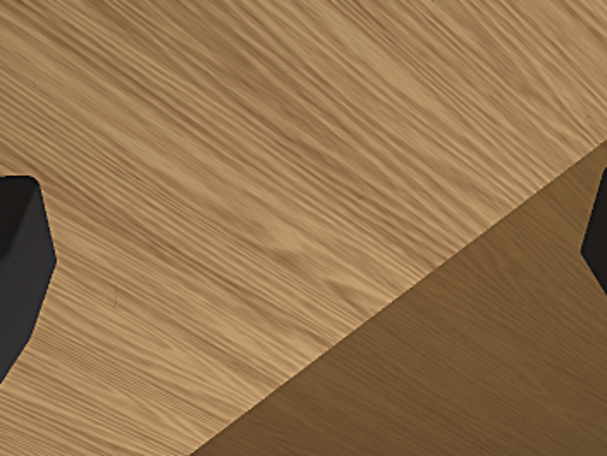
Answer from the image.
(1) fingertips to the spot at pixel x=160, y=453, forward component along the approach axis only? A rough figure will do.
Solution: 20 cm
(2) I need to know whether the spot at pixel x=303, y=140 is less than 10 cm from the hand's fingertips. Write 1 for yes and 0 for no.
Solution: 0
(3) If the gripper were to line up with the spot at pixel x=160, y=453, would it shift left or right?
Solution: left
